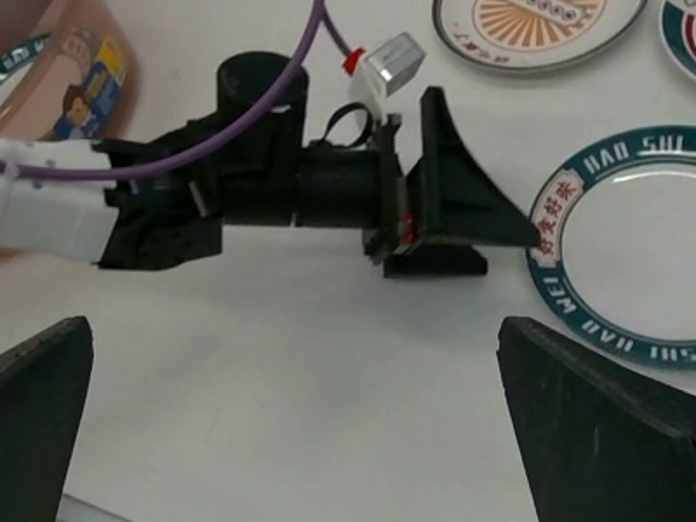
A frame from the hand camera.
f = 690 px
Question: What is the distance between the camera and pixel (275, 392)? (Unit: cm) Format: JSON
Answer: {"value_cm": 55.5}

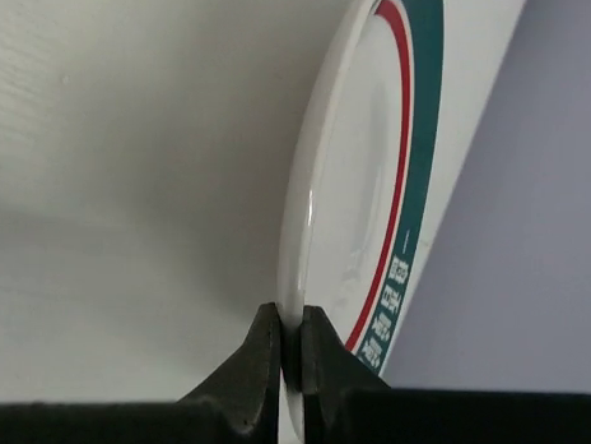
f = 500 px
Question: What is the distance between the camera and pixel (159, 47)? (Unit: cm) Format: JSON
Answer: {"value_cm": 17.4}

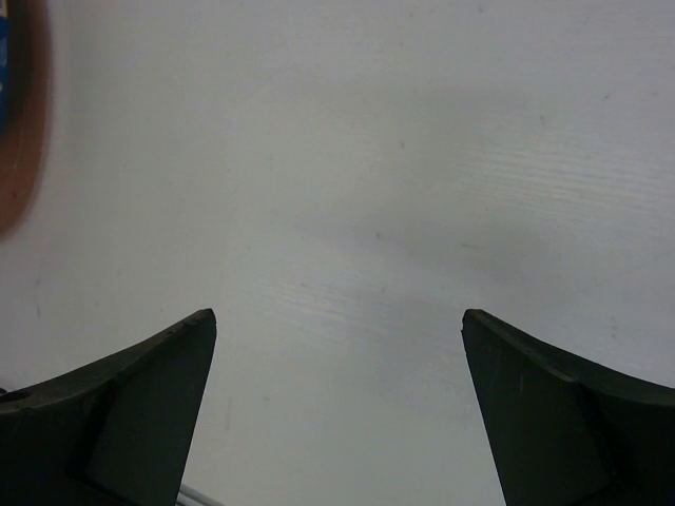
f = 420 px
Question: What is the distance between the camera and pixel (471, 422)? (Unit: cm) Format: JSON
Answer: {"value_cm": 27.8}

